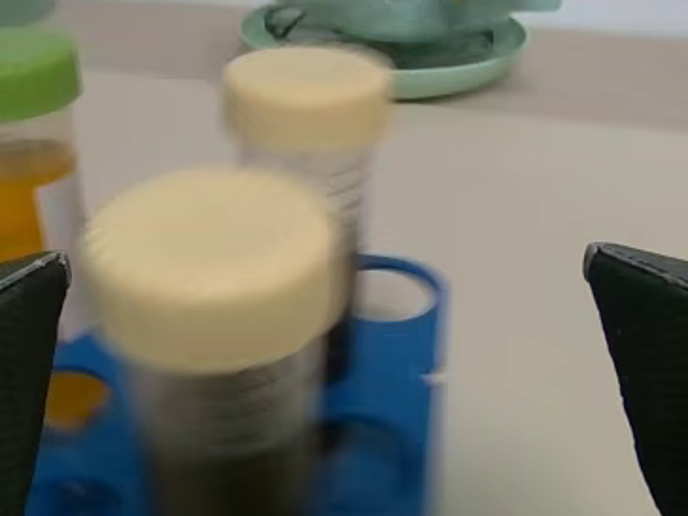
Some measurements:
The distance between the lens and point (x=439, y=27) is 18.5 in.
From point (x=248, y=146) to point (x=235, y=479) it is 2.9 in.
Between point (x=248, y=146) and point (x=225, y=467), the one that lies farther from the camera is point (x=248, y=146).
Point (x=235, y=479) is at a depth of 4.1 in.
